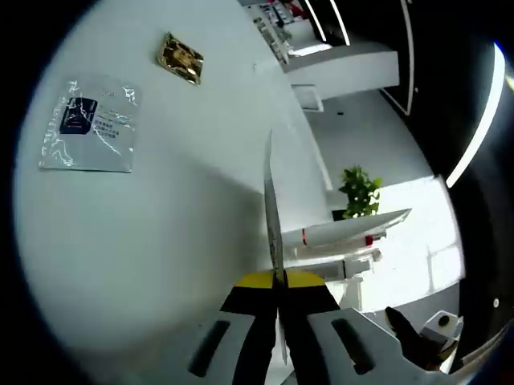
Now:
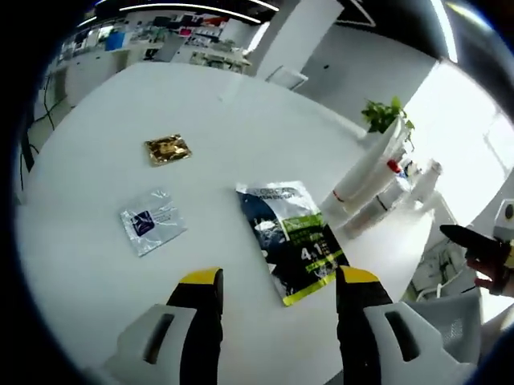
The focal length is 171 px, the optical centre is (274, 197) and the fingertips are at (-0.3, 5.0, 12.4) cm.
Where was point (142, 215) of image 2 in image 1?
[87, 105]
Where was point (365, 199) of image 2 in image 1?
[322, 254]
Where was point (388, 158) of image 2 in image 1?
[369, 234]
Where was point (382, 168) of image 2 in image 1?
[360, 239]
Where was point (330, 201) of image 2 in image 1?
[291, 237]
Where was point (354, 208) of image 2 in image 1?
[305, 256]
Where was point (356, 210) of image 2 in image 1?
[307, 259]
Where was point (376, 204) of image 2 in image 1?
[338, 268]
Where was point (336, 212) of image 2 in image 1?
[288, 250]
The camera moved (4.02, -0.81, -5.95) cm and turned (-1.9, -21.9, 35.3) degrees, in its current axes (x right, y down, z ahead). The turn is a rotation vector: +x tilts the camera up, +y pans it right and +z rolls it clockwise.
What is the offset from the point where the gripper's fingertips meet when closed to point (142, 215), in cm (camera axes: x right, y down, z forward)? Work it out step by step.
In image 1: (87, 105)
Lens distortion: too large to triangulate
Depth ≈ 13.6 cm
Right of the camera ≈ -13.6 cm
Down from the camera ≈ 1.9 cm
From the fingertips = (right, down, depth) - fingertips = (-13.6, 1.9, 13.6) - (-0.3, 5.0, 12.4) = (-13.3, -3.1, 1.2) cm
Is that point where the fingertips would close? no
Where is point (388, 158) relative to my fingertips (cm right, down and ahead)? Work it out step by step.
In image 1: (369, 234)
Lens distortion: large, but it has little effect on this depth
With the camera's turn undone = (369, 234) rotated by (1.9, 21.9, -35.3) degrees = (485, 131)
Shift in x = 485 - 388 = 97 px
Pixels from centre = 485 - 274 = 211 px
Depth = (focal length · move right - pixels from centre · move ahead) / shift = (171 · 4.02 - 211 · (-5.95)) / 97 = (687.42 - (-1255.45)) / 97 = 1942.87 / 97 = 20.0 cm
Right of the camera ≈ 16.3 cm
Down from the camera ≈ -5.6 cm
From the fingertips = (right, down, depth) - fingertips = (16.3, -5.6, 20.0) - (-0.3, 5.0, 12.4) = (16.6, -10.6, 7.6) cm
Is that point where the fingertips would close? no
